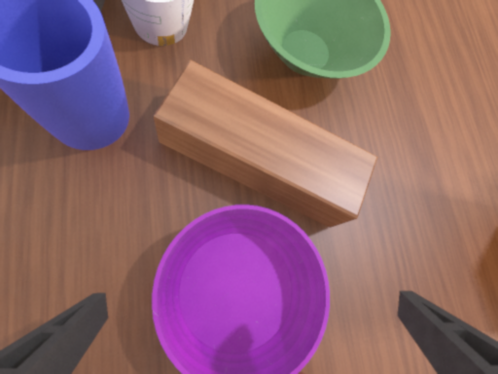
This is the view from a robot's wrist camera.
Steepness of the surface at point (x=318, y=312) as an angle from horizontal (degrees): 82 deg
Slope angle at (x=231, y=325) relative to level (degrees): 0 deg
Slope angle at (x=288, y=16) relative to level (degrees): 52 deg
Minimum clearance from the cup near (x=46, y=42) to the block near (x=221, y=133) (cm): 2.0 cm
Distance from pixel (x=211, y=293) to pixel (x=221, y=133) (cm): 8.8 cm
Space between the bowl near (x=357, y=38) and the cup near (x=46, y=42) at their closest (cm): 8.7 cm
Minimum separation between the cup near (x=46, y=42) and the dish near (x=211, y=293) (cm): 7.0 cm
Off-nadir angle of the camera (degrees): 19 deg
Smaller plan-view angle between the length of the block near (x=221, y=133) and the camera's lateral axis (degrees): 25 deg
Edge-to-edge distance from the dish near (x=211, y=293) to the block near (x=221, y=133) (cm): 1.6 cm
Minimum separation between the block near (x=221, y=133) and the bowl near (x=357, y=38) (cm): 3.0 cm
